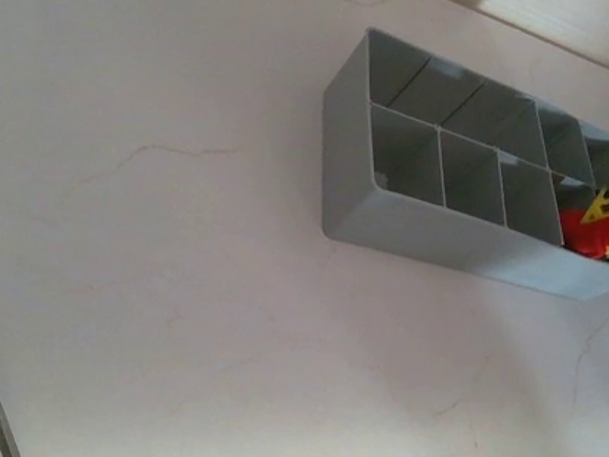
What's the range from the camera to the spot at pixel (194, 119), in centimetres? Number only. 45.2
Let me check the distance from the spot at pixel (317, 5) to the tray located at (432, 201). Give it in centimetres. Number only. 25.5
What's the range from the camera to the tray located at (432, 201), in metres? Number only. 0.437
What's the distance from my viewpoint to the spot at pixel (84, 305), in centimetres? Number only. 35.7
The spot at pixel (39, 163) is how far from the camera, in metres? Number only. 0.385
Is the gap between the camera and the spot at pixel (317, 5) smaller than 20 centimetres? No
